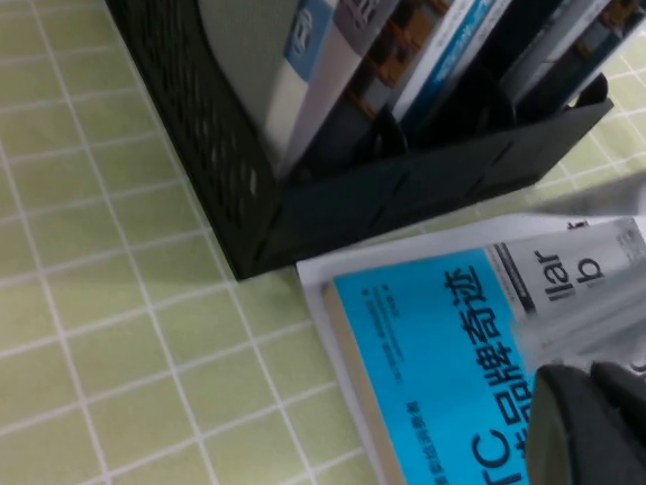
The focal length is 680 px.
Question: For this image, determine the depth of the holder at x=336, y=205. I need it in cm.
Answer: Its depth is about 38.7 cm.

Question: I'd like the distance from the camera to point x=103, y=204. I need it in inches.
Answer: Maybe 17.1 in.

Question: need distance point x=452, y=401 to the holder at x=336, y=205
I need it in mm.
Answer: Around 139 mm, point to point.

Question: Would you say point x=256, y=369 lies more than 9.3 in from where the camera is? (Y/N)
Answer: Y.

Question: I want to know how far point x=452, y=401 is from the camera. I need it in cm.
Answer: That's 41.4 cm.

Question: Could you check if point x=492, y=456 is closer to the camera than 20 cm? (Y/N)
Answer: N.

